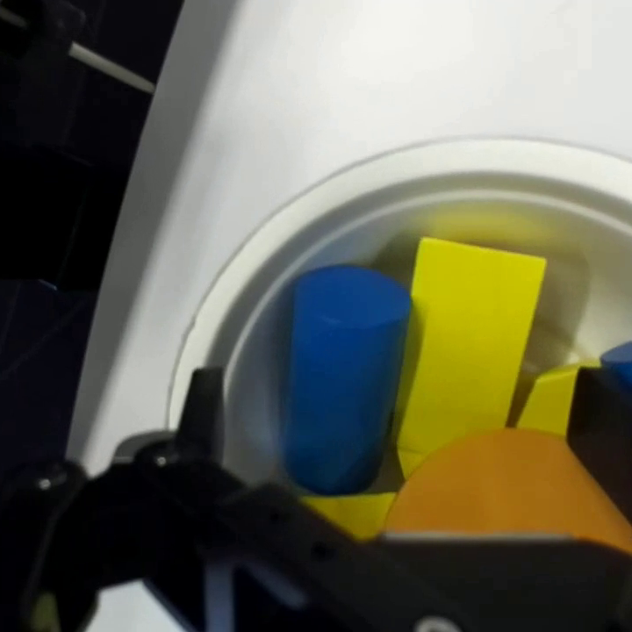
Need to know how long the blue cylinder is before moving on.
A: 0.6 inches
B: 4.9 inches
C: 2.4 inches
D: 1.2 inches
C
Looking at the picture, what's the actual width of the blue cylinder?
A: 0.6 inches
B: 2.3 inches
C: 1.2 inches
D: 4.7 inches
C
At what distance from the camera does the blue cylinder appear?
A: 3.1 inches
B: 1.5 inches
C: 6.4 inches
C
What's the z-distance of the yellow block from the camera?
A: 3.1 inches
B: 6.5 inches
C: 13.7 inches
B
